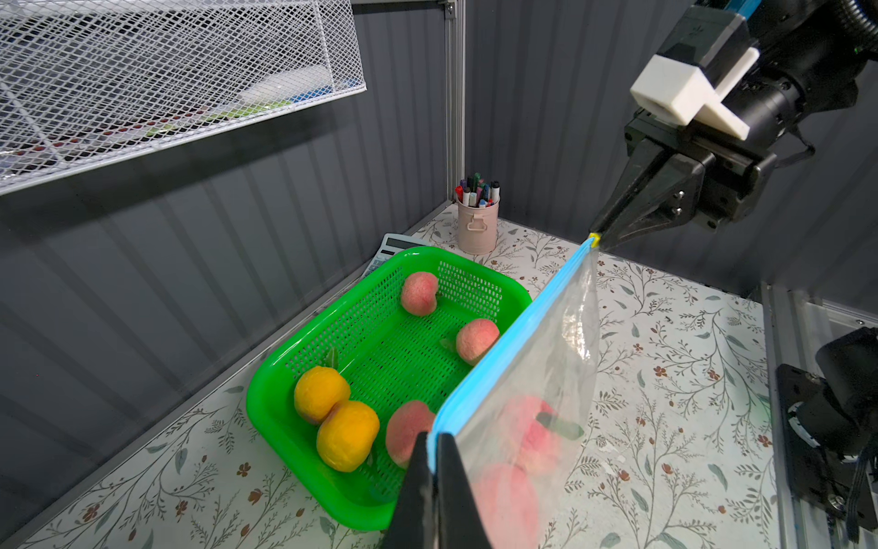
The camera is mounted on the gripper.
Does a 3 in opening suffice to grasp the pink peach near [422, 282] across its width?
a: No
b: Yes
b
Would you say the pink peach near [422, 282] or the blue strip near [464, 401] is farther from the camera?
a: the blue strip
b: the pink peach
b
